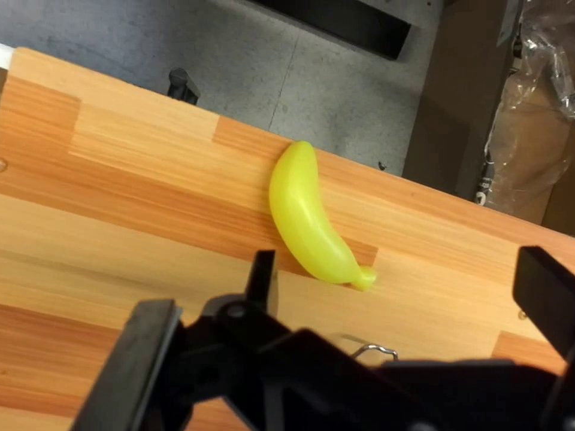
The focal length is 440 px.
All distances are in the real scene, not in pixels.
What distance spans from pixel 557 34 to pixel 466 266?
718mm

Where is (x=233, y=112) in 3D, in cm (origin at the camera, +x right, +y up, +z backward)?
(-9.3, 18.1, -78.7)

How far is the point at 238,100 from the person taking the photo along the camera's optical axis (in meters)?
0.79

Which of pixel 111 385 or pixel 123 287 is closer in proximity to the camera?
pixel 111 385

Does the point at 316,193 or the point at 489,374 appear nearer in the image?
the point at 489,374

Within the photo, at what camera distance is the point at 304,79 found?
0.79 meters

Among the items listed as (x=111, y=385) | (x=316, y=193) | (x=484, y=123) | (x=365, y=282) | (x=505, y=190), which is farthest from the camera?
(x=505, y=190)

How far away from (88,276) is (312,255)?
0.411 ft

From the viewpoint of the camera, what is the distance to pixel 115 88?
0.24 m

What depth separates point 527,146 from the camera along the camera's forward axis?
85.7cm

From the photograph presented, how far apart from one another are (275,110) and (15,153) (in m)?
0.59

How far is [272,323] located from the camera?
4.25 inches

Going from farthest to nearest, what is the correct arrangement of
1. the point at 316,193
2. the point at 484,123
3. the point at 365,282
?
1. the point at 484,123
2. the point at 365,282
3. the point at 316,193

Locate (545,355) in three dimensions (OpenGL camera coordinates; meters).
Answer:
(0.184, -0.101, -0.300)

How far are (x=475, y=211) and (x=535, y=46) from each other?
688 mm

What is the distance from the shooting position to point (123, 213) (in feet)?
0.82

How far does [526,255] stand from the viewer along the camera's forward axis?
14.8 centimetres

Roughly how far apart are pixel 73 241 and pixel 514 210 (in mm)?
876

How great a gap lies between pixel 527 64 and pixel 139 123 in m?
0.82

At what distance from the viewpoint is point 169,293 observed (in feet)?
0.86

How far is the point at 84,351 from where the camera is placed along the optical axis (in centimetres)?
26.1

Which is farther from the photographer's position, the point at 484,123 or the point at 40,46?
the point at 40,46

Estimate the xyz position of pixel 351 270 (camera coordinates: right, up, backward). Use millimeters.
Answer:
(37, -32, -250)
